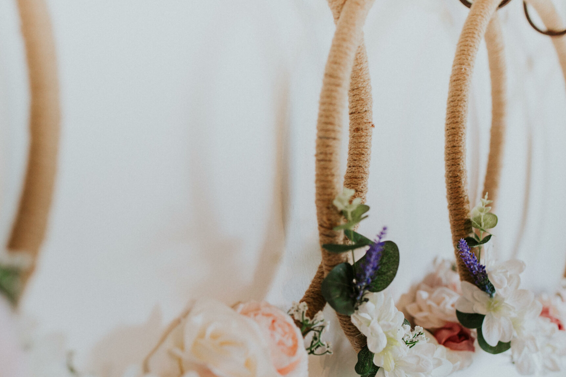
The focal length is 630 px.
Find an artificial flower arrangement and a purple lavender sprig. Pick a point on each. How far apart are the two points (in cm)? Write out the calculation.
Artificial flower arrangement: pixel (381, 323), depth: about 43.2 cm
Purple lavender sprig: pixel (370, 265), depth: about 42.1 cm
Difference across the image: about 4.1 cm
Depth difference = 43.2 - 42.1 = 1.1 cm
Straight-line distance = sqrt(difference across the image^2 + depth difference^2) = sqrt(4.1^2 + 1.1^2) = 4.2 cm
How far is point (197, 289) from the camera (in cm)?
41.6
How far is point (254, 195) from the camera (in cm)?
44.3
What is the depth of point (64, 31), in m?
0.363
